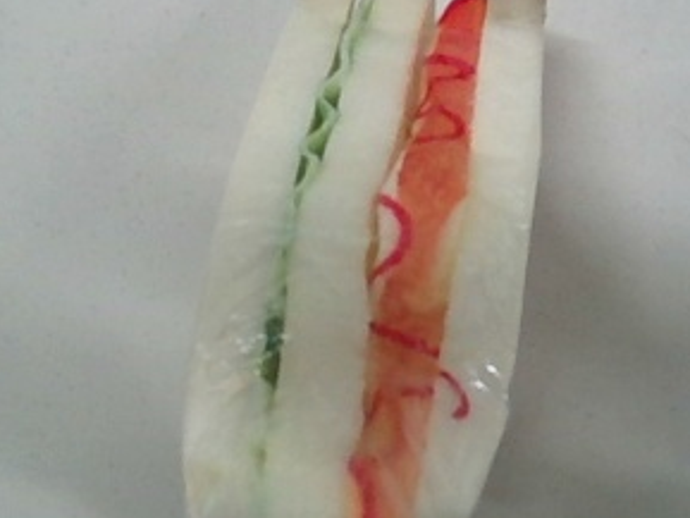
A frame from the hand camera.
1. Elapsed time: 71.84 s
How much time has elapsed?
The elapsed time is 71.84 s.
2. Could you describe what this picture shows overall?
A sandwich made of white bread, apparently in clear plastic wrap, is seen up close against a plain grey surface. One gap holds a ruffled green filling, and the other holds an orange-red filling with thin red curly strands. The picture is a little blurry.
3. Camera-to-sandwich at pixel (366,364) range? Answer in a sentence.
The depth of the sandwich at pixel (366,364) is 120 mm.
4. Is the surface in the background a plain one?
Yes, plain grey.
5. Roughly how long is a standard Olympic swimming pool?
50 metres.
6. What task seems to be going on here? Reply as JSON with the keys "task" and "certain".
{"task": "possibly approaching or inspecting a sandwich", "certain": false}
